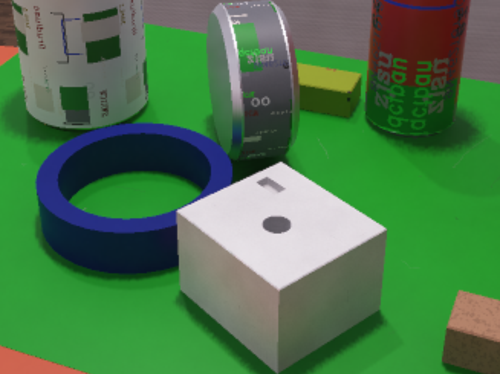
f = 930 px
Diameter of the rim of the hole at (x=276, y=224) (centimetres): 1.2
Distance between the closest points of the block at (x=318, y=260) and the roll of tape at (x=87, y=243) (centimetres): 1.3
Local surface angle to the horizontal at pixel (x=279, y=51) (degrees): 43
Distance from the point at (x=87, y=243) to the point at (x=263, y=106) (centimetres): 11.1
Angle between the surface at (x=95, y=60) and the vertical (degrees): 0
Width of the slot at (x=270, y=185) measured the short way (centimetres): 0.7
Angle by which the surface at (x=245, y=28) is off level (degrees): 22
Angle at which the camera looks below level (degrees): 35
